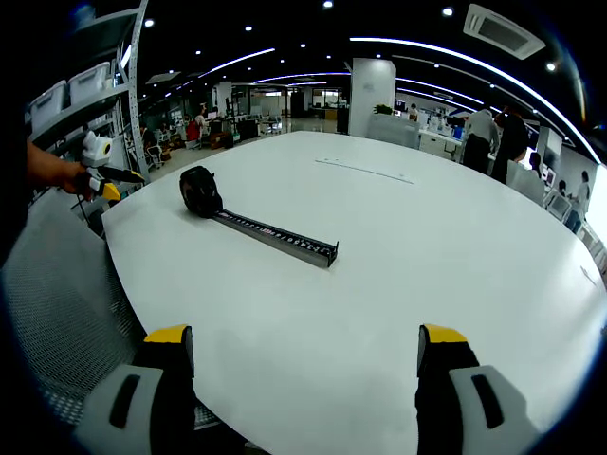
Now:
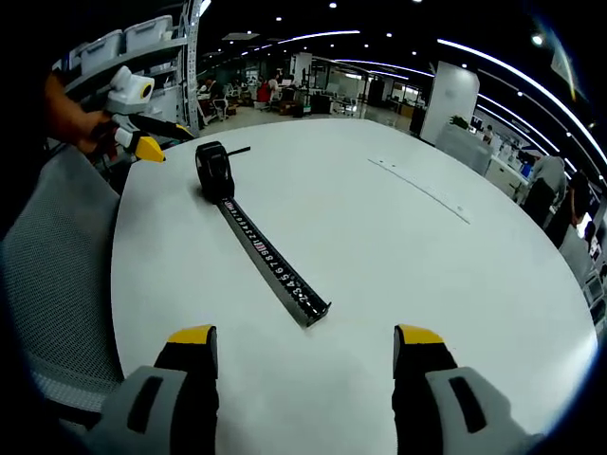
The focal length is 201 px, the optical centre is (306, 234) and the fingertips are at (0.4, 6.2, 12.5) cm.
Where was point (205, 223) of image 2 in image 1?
[207, 234]
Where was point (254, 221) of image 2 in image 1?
[252, 218]
